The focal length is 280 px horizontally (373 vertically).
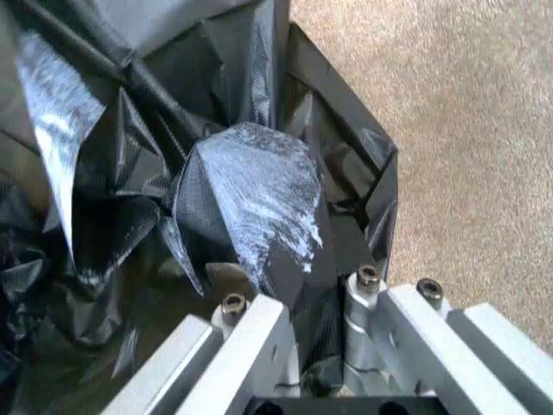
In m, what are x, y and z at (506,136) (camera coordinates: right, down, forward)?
(0.283, -0.067, 0.336)

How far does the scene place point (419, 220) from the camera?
36.7 centimetres

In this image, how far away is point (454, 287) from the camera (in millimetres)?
344

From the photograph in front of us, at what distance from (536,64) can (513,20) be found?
50mm

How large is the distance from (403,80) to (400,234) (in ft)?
0.528

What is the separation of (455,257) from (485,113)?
0.457 ft

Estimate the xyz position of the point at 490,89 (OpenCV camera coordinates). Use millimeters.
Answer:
(271, -113, 346)

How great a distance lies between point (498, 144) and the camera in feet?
1.113

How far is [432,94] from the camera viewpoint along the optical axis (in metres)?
0.373

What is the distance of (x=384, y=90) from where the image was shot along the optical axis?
39.9cm

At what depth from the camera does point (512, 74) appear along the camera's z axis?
339 millimetres

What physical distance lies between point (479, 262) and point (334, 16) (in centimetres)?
33.0

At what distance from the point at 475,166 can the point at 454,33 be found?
13.6cm

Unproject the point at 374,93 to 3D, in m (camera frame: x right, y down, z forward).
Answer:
(0.146, -0.126, 0.405)

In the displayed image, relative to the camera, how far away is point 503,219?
33.1cm

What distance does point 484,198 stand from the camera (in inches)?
13.41

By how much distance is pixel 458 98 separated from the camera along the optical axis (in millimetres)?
360

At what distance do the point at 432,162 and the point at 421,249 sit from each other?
8.7 centimetres
